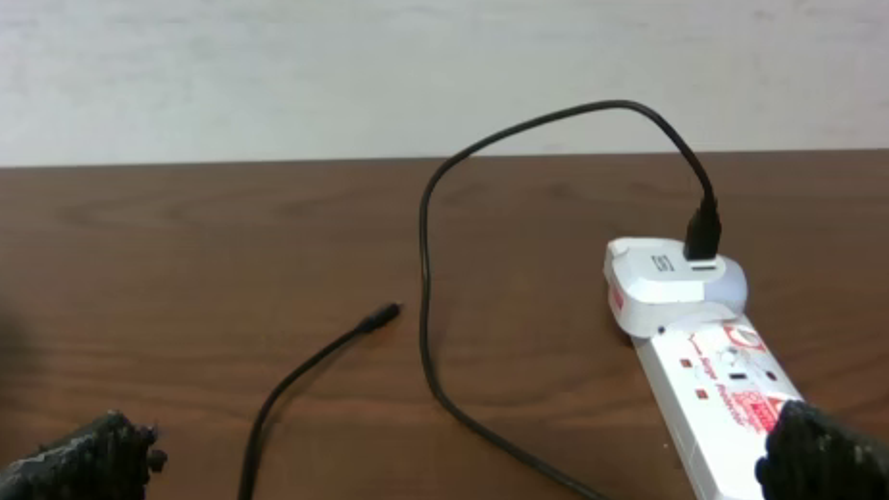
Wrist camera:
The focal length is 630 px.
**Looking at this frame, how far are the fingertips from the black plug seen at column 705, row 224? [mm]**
About 281 millimeters

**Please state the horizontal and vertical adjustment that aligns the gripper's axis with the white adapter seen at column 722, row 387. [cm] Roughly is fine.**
14 centimeters to the right; 12 centimeters down

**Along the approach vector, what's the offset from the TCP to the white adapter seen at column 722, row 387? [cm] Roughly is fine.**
About 18 centimeters

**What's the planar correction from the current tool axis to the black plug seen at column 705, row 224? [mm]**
140 millimeters to the right; 58 millimeters down

